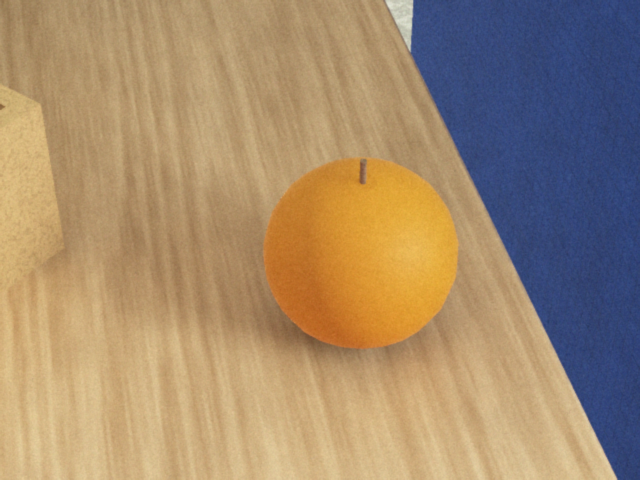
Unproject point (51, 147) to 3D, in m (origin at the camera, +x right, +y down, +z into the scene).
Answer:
(-0.127, -0.044, 0.618)

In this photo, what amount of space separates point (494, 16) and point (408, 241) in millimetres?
866

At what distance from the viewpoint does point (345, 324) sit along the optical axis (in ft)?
1.586

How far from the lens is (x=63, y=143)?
2.037 ft

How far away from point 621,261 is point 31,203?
0.642 meters

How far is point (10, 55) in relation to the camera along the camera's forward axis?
2.225ft

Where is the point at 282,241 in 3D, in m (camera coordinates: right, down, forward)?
(-0.014, 0.001, 0.487)

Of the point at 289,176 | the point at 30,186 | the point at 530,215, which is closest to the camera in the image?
the point at 30,186

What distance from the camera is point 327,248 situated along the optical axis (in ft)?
1.557

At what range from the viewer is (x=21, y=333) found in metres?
0.525

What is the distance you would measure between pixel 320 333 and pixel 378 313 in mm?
27

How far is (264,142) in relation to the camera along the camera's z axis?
62.2 centimetres

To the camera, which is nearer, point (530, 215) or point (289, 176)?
point (289, 176)

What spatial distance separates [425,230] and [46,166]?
16.1 cm

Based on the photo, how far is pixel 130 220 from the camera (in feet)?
1.896

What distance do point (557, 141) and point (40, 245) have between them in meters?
0.710

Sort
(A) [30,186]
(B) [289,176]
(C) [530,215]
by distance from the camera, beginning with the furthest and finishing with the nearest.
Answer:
(C) [530,215]
(B) [289,176]
(A) [30,186]

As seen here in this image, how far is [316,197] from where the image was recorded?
485mm

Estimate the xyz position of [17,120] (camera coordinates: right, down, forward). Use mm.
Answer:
(-117, -46, 508)

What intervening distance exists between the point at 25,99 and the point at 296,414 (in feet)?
0.538

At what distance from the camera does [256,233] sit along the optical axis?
1.875 ft

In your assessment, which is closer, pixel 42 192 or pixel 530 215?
pixel 42 192
